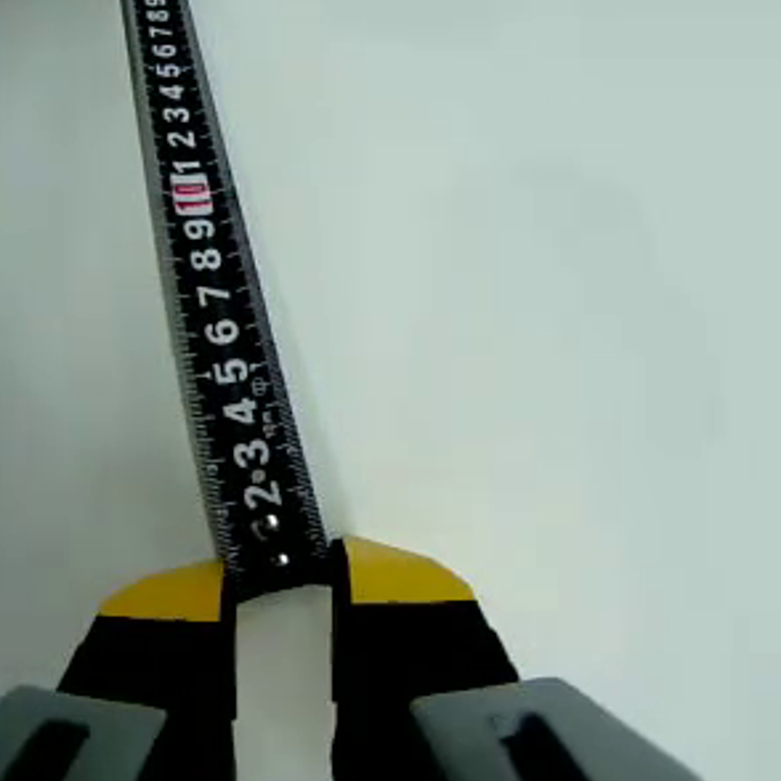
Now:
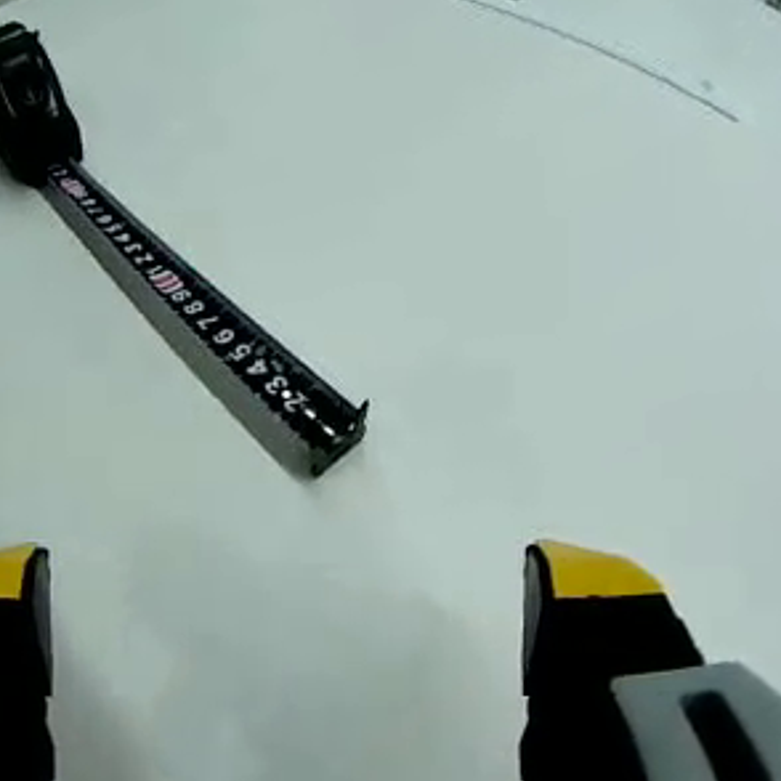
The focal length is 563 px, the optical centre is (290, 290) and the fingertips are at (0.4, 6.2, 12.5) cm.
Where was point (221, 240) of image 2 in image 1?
[325, 111]
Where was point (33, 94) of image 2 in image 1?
out of view
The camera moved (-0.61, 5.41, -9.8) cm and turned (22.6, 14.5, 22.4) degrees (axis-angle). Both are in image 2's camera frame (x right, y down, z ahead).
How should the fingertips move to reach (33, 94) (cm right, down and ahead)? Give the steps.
Match in image 1: out of view, so can't triangulate
Depth ≈ 27.4 cm
Right of the camera ≈ -14.2 cm
Down from the camera ≈ -10.8 cm
From the fingertips = (right, down, depth) - fingertips = (-14.2, -10.8, 27.4) - (0.4, 6.2, 12.5) = (-14.6, -17.0, 14.9) cm
Between the fingers? no
